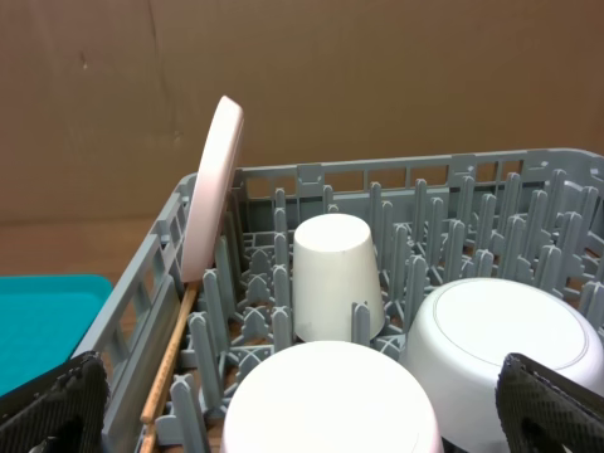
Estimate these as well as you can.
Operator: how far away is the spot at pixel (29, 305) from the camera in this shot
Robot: 43.4 cm
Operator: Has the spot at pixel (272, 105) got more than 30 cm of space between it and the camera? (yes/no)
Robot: yes
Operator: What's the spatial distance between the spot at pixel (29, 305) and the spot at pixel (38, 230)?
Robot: 22.1 cm
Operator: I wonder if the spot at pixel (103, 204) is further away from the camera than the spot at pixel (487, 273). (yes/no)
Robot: yes
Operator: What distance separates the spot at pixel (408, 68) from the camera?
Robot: 54.5 cm
